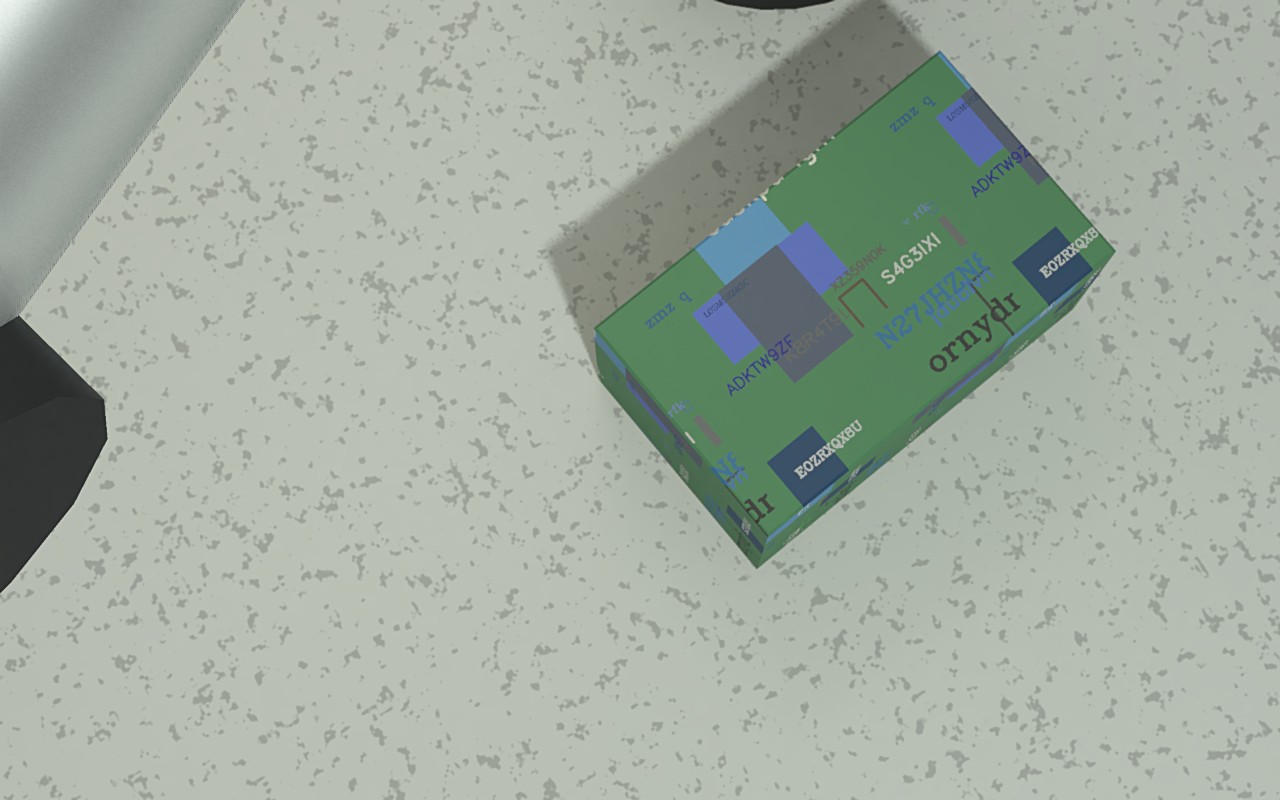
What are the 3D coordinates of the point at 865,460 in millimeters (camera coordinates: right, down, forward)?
(58, 16, 684)

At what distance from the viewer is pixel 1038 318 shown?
69.1 centimetres

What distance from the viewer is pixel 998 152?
68.8 cm

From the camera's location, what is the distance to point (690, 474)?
71.9 cm

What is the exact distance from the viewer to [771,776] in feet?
2.399

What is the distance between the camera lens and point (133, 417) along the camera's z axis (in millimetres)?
750

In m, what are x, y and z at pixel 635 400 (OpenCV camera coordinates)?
(-0.001, 0.000, 0.710)

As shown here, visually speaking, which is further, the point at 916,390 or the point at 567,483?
the point at 567,483

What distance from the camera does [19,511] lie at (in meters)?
0.423

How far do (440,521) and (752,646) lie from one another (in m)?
0.095

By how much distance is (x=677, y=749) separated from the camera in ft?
2.404

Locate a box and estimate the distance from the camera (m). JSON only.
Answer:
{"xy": [848, 308], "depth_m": 0.680}

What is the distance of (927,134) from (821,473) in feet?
0.308

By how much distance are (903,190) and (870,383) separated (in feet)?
0.170

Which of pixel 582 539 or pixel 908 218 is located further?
pixel 582 539

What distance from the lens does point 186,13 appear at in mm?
381

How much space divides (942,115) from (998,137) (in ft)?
0.051
